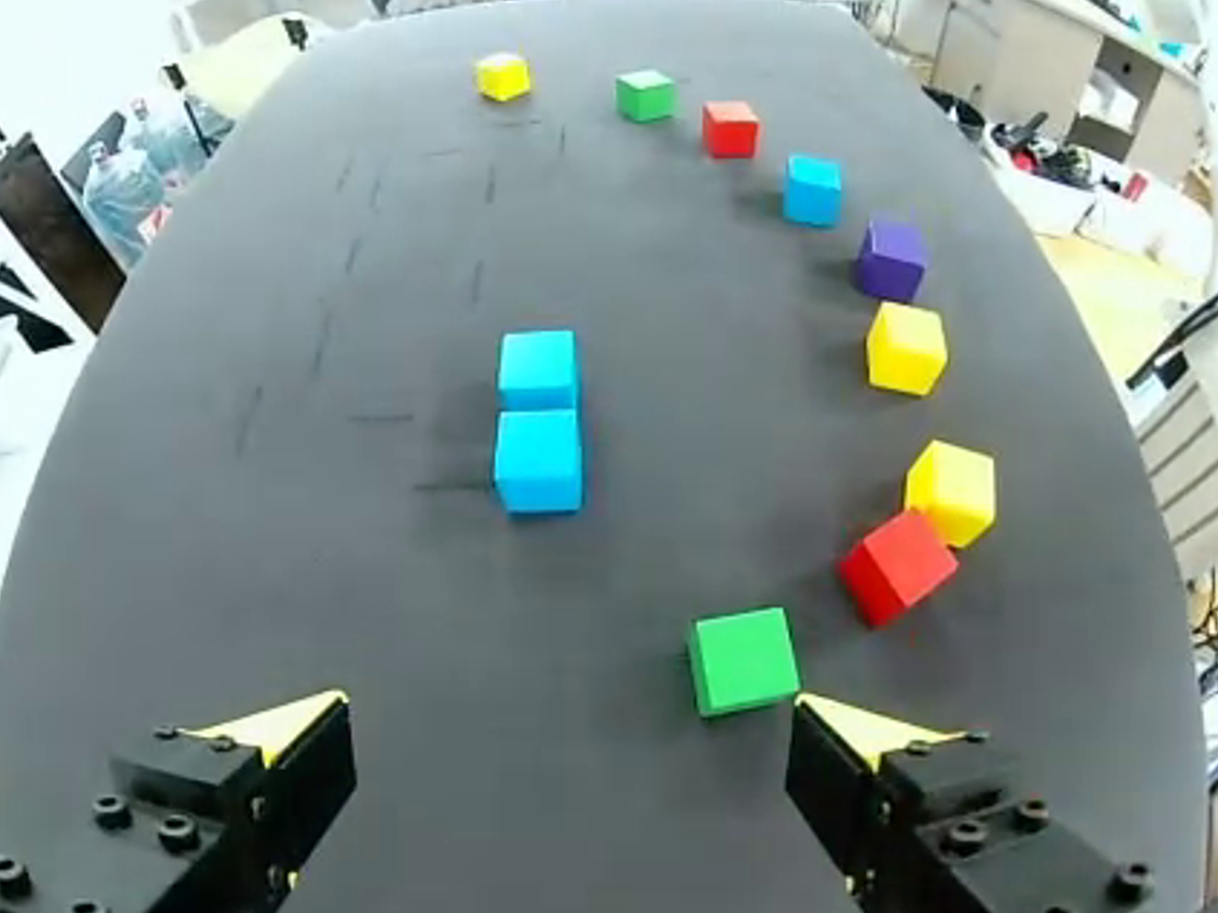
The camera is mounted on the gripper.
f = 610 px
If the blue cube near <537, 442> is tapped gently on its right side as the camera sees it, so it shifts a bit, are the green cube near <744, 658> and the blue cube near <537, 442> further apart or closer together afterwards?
Further apart
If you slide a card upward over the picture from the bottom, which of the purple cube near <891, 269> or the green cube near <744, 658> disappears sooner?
The green cube
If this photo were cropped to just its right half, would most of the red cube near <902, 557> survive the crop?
Yes
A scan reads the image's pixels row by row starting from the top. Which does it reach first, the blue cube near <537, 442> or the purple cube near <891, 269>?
The purple cube
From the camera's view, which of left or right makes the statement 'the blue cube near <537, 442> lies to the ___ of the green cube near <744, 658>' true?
Left
